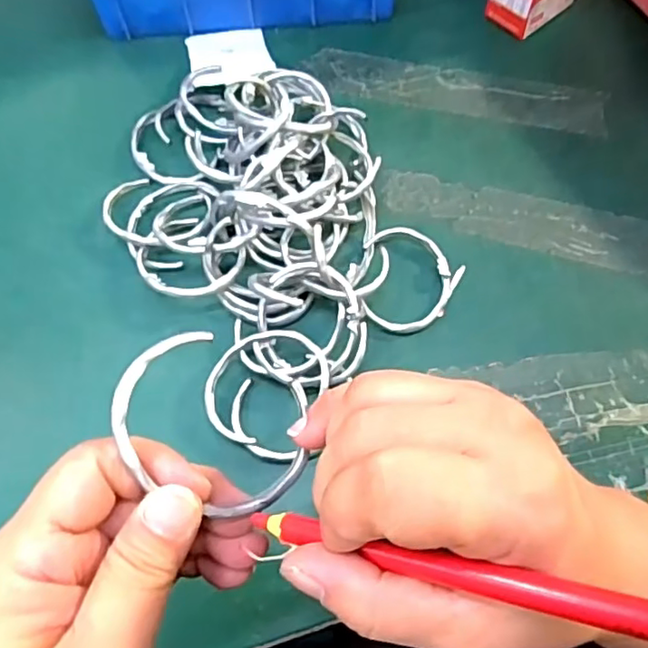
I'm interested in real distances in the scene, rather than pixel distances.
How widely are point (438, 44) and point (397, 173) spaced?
0.429 ft

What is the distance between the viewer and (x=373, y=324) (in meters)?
0.35

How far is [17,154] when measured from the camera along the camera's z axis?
1.365 ft

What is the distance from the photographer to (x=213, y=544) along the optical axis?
213 mm

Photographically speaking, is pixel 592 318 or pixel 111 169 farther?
pixel 111 169

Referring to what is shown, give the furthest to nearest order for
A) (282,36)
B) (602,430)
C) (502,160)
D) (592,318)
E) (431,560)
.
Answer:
(282,36)
(502,160)
(592,318)
(602,430)
(431,560)

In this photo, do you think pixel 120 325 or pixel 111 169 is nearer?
pixel 120 325

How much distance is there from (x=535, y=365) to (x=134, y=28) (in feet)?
1.23

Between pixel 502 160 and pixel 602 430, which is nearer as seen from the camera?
pixel 602 430

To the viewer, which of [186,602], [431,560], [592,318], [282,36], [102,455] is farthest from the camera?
[282,36]

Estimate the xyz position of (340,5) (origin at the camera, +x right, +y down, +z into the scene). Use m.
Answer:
(0.013, -0.240, 0.440)

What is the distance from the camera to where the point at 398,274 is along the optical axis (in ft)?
1.20

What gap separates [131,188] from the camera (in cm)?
39.3

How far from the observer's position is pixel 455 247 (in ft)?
1.22

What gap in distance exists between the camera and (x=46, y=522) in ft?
0.59

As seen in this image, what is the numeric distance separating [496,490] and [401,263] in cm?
23.6

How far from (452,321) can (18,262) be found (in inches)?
10.69

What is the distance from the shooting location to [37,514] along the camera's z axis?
0.18 m

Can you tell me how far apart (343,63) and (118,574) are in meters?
0.38

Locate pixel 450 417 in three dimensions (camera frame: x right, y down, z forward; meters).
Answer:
(0.037, 0.027, 0.172)

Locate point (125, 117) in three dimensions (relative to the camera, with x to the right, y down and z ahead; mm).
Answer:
(-139, -146, 423)

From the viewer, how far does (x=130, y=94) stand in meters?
0.43

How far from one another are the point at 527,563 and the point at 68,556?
0.420 feet
